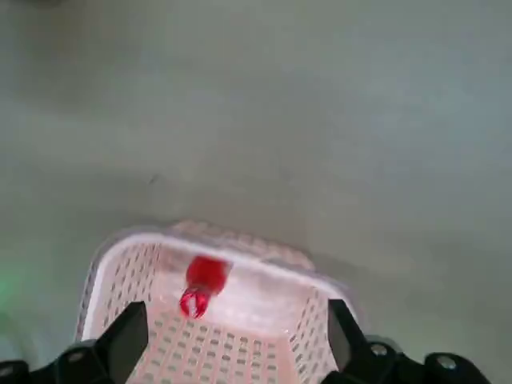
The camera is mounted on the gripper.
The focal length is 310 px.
What lateral correction lines the TCP up with the bottle (centimetres)? Return JSON. Count right as positive. Answer: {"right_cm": -6.0}
The pink basket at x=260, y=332, relative to the gripper: left side or right side? Return JSON. Answer: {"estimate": "right"}
What's the remaining forward stroke to the bottle (centimetres)? Return JSON. Answer: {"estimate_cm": 25.3}
Checking: how far is the pink basket from my camera right now (centimetres)? Return JSON. Answer: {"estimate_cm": 51.2}
